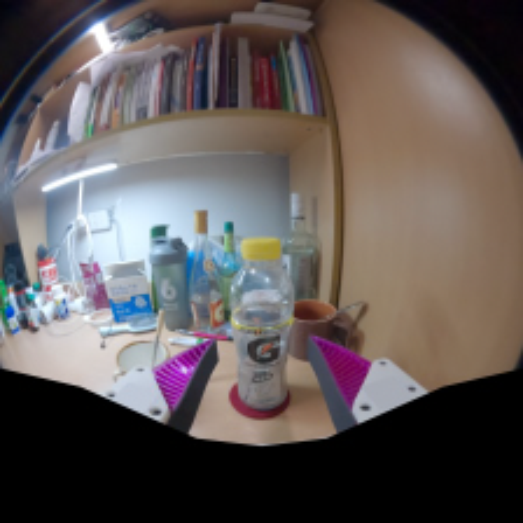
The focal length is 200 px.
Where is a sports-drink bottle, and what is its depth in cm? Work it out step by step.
Position in the image: (262, 323)
Endpoints: (232, 324), (290, 324)
Size in pixels = 290 - 232 = 58 px
Physical size ~ 6.0 cm
Distance from the camera = focal length * physical size / size in pixels = 200 * 6.0 / 58 = 20.7 cm
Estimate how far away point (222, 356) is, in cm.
38.3
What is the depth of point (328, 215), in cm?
41.0
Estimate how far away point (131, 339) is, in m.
0.392
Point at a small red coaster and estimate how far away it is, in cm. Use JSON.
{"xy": [262, 414], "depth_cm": 23.2}
